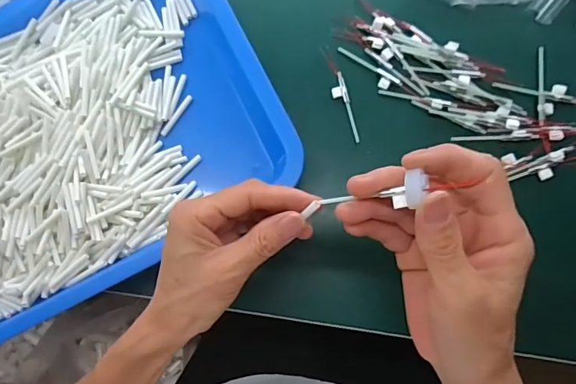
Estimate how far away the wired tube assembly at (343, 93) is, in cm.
36.2
